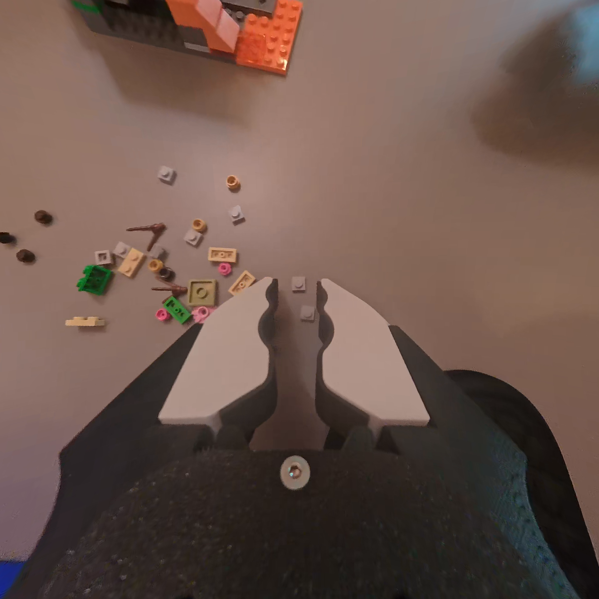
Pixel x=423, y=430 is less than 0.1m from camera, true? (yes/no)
yes

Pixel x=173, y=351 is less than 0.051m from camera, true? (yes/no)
no

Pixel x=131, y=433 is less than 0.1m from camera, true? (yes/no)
yes

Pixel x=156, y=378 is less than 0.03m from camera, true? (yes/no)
no

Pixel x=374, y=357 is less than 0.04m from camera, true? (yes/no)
no

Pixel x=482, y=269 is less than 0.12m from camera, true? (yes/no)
no

